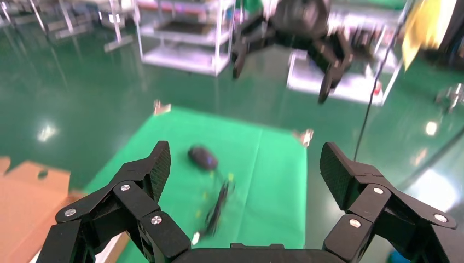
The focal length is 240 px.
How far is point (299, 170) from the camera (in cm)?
67.4
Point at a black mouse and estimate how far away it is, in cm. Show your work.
Location: (203, 156)
Opposite edges: (191, 146), (214, 170)
Size in pixels = √((214 − 191)² + (170 − 146)²) = 33 px
Real size ≈ 9.4 cm
Depth = focal length × real size / size in pixels = 240 × 9.4 / 33 = 68.4 cm
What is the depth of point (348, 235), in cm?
8.0
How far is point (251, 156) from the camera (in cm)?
69.9
